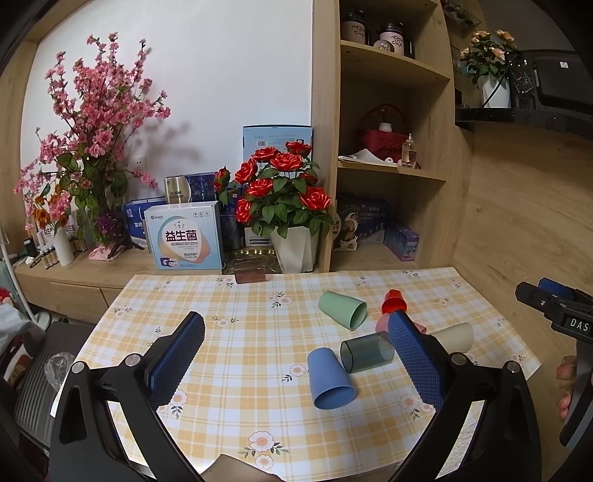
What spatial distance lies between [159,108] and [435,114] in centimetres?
100.1

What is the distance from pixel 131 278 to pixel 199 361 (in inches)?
18.30

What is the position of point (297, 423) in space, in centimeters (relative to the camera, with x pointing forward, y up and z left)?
(28.7, -28.7, -0.4)

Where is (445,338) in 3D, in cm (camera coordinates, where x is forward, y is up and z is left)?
(37.8, -19.5, -31.9)

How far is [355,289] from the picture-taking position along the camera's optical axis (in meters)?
0.65

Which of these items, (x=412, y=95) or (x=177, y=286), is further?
(x=412, y=95)

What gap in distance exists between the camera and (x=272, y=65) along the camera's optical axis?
28.97 inches

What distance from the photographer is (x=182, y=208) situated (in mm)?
684

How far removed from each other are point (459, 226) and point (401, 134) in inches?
16.43

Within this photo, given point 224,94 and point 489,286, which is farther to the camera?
point 224,94

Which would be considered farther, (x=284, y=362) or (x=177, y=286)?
(x=177, y=286)

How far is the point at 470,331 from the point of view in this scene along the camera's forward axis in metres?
0.36

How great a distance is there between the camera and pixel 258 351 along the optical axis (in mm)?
436

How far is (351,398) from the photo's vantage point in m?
0.31

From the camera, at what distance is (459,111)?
51.5 cm

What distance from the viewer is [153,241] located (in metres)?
0.71

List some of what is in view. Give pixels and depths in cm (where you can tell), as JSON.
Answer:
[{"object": "rose pot", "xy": [295, 248], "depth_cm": 69.7}, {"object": "blue cup", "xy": [330, 378], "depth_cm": 30.9}, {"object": "box", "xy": [185, 238], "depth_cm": 72.1}, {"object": "pink blossom vase", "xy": [62, 244]}]

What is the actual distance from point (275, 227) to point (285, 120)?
1.681 ft
